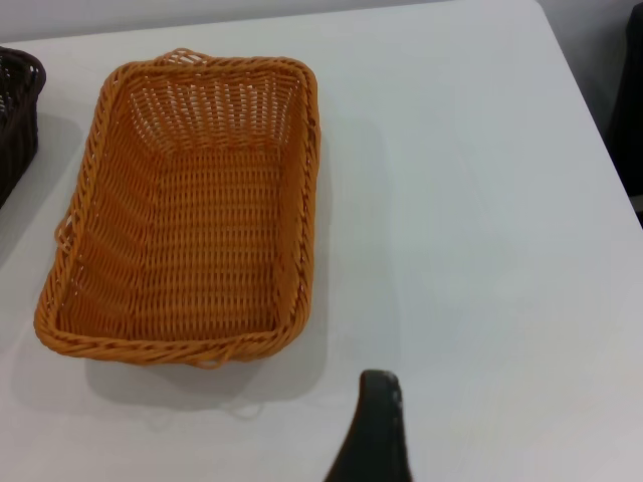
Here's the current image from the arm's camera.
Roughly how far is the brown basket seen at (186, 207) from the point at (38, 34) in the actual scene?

376 millimeters

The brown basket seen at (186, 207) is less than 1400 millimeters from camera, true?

yes

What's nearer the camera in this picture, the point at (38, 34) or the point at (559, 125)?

the point at (559, 125)

